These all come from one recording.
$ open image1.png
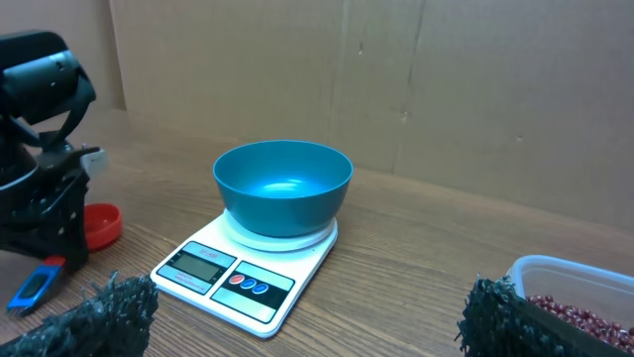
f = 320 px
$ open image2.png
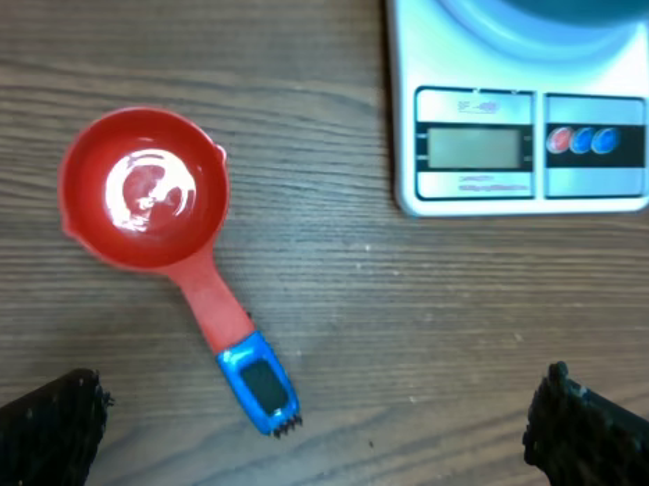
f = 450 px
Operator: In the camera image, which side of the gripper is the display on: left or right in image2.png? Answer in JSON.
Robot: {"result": "right"}
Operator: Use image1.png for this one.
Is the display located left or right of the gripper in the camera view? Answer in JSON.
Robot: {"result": "left"}
